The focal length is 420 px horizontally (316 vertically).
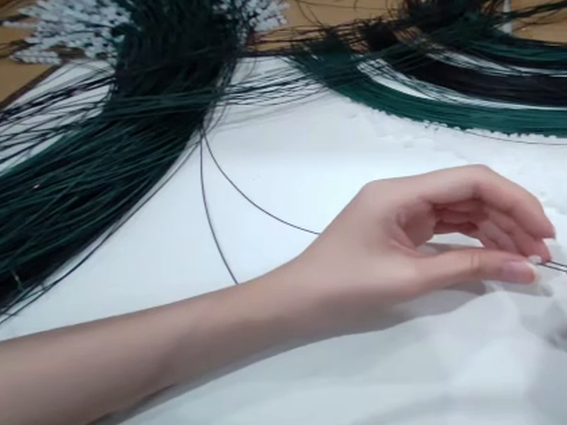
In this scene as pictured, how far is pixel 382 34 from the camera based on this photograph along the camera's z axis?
382 mm

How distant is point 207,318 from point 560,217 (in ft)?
0.606

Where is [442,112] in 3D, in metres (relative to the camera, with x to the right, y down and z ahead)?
(0.111, -0.098, 0.291)

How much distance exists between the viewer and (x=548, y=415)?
0.484ft

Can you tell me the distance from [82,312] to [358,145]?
203 mm

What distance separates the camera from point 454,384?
17.1cm

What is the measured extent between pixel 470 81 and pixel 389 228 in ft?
0.748

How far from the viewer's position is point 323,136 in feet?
1.051

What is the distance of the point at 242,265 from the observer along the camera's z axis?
0.851 feet

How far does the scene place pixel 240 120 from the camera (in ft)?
1.194

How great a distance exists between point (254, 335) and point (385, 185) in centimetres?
9.5

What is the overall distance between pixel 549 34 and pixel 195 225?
34.6 cm

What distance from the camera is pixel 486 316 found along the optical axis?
0.608 feet

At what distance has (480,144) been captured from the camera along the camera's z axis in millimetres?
258

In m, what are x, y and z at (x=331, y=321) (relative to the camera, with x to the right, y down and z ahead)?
(0.019, 0.057, 0.174)

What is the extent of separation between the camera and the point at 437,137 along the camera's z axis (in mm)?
277

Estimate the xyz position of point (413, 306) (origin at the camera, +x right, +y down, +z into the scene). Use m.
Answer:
(0.062, 0.063, 0.204)
